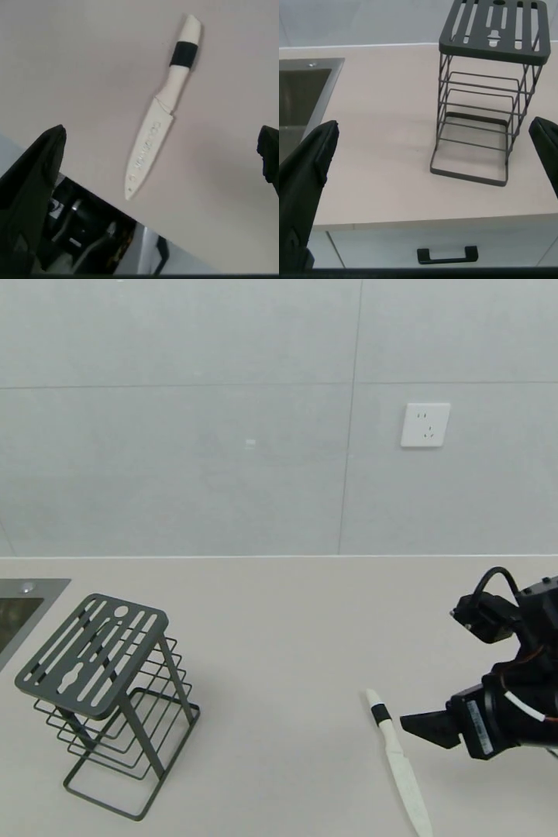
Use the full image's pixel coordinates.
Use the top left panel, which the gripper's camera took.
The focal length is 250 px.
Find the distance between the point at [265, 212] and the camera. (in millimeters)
The point at [265, 212] sits about 239 mm away.
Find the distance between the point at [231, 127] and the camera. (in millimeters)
The point at [231, 127] sits about 240 mm away.
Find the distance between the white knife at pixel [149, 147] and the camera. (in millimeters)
The white knife at pixel [149, 147] sits about 253 mm away.
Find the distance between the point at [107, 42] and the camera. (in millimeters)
The point at [107, 42] sits about 258 mm away.
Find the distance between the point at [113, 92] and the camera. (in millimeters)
The point at [113, 92] sits about 260 mm away.
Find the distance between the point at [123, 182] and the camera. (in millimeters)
The point at [123, 182] sits about 263 mm away.
